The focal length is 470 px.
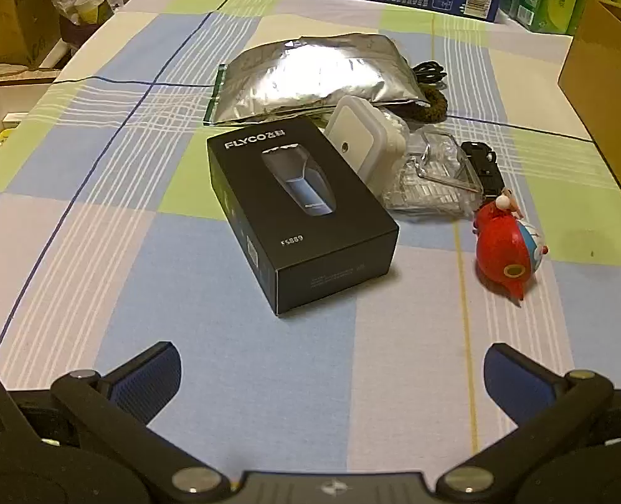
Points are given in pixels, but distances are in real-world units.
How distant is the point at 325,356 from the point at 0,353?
0.675 feet

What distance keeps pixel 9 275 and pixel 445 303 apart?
0.985 ft

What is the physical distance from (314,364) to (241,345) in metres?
0.043

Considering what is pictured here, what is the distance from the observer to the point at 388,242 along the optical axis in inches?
10.75

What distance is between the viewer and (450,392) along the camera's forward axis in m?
0.251

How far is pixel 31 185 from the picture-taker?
33.4 centimetres

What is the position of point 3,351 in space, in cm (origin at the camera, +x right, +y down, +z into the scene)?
(-19.5, 6.5, 24.3)

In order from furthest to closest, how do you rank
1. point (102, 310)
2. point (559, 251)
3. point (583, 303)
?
point (559, 251) > point (583, 303) > point (102, 310)

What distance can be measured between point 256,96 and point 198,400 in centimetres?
26.1

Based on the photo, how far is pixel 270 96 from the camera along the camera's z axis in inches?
15.13

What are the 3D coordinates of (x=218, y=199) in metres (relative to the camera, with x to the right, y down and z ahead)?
(-0.067, -0.038, 0.333)

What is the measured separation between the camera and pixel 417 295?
292 mm

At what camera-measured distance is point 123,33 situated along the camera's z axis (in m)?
0.498

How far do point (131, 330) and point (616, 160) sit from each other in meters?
0.449

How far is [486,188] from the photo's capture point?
339mm

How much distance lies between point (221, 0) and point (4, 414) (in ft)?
2.044

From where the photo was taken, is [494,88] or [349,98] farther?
[494,88]

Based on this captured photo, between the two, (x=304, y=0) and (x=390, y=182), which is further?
(x=304, y=0)

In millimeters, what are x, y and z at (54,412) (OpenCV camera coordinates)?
(-53, 33, 81)

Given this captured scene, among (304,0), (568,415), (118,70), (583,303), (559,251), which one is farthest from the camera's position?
(304,0)

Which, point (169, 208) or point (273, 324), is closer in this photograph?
point (273, 324)

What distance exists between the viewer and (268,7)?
55.3 centimetres

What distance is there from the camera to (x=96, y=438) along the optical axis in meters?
0.071
